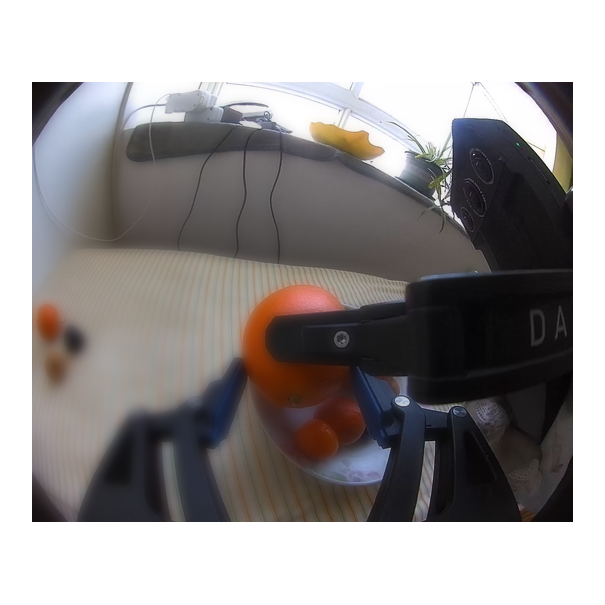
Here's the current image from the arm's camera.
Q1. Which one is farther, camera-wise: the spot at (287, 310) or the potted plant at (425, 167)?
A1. potted plant at (425, 167)

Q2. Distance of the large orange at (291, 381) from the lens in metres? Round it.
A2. 0.09

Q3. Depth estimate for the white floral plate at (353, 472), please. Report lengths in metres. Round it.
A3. 0.11

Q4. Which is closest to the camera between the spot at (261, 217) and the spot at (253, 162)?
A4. spot at (253, 162)

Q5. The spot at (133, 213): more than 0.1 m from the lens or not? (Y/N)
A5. Y

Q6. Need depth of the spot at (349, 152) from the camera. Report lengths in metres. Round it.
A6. 0.34

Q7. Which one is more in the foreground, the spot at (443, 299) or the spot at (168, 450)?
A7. spot at (443, 299)

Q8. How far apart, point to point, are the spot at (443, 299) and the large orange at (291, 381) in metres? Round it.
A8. 0.08

